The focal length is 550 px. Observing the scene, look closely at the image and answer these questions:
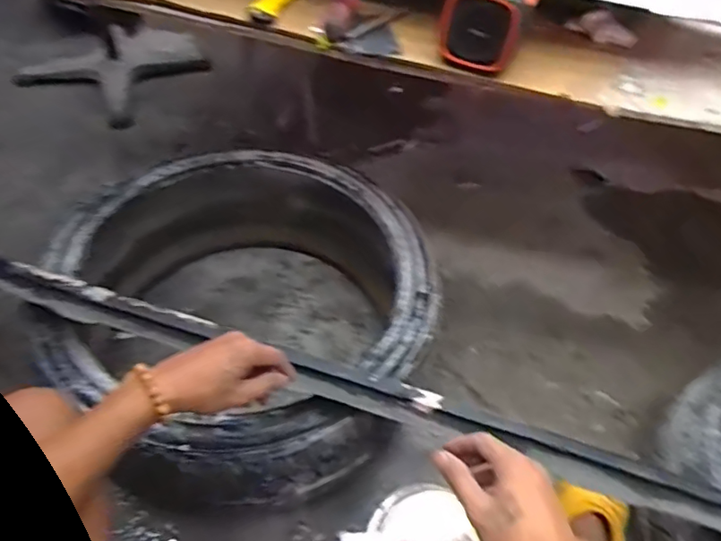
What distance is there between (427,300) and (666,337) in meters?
0.639

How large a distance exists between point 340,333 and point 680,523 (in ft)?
2.033

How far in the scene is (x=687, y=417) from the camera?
83.1cm

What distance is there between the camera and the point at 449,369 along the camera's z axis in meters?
1.024

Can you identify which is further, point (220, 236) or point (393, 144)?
point (393, 144)

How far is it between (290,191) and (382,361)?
1.491 feet

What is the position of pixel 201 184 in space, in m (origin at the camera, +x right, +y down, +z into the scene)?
(-0.309, -0.168, 1.066)

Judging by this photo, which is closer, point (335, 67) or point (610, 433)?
point (610, 433)

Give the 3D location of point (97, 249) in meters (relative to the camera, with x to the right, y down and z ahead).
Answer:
(-0.527, -0.042, 1.097)

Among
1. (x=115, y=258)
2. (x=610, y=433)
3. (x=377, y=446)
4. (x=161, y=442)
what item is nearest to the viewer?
(x=161, y=442)

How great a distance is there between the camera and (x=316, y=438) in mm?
698

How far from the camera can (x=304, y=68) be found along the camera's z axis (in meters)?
1.520

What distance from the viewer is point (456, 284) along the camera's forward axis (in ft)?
3.905

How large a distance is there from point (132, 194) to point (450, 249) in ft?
2.176

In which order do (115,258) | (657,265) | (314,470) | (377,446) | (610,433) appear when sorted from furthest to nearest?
(657,265) > (115,258) > (610,433) > (377,446) > (314,470)

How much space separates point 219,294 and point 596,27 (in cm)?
83.5

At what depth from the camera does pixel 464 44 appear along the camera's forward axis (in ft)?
2.252

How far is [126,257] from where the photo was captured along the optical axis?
1.133m

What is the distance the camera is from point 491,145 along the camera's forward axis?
1523 mm

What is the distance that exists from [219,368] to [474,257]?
807 millimetres

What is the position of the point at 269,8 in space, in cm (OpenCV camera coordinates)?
(-12.4, -35.5, 74.2)

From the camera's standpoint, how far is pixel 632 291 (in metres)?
1.216

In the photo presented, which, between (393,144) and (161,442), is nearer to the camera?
(161,442)
